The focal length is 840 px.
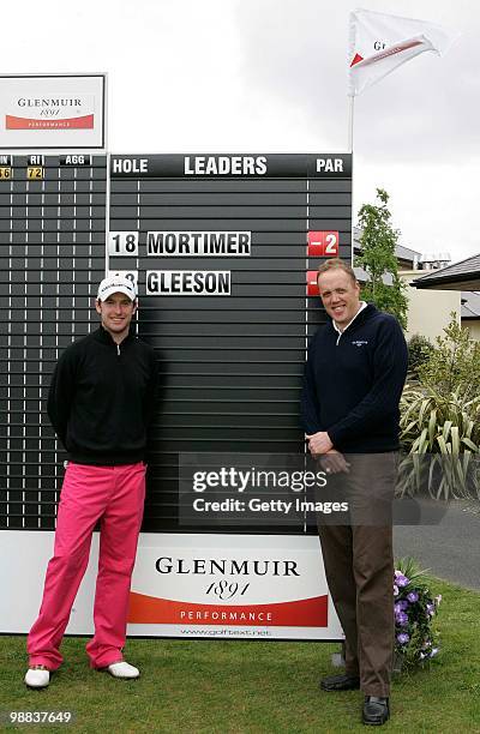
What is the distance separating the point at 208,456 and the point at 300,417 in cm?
53

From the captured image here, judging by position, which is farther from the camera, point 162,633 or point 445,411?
point 445,411

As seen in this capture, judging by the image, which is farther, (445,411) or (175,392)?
(445,411)

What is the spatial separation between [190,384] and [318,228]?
1067 millimetres

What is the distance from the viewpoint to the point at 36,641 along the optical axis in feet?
14.1

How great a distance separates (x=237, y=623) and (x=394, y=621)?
0.91 m

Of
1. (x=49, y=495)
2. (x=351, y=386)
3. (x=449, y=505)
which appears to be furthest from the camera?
(x=449, y=505)

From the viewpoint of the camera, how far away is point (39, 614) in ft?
14.7

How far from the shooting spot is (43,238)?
4559 mm

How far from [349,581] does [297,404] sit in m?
0.94

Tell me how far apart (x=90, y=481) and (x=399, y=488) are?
6.08 meters

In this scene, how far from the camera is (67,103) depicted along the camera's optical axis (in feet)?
14.7

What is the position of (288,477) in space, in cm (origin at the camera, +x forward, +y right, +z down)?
(449, 26, 59)

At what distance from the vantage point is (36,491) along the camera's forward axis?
455 cm

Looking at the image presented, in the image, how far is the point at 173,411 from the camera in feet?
14.7

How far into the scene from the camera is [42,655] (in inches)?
169

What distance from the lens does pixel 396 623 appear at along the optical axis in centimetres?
436

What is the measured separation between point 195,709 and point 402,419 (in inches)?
259

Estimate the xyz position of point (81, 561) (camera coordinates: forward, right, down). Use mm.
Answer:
(4285, -807, 989)

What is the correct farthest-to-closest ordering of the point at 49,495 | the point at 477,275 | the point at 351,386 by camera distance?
1. the point at 477,275
2. the point at 49,495
3. the point at 351,386

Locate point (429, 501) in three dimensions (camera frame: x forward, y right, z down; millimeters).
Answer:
(9516, 2129, 1521)

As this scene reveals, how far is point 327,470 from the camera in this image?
3953mm

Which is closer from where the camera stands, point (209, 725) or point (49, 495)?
point (209, 725)
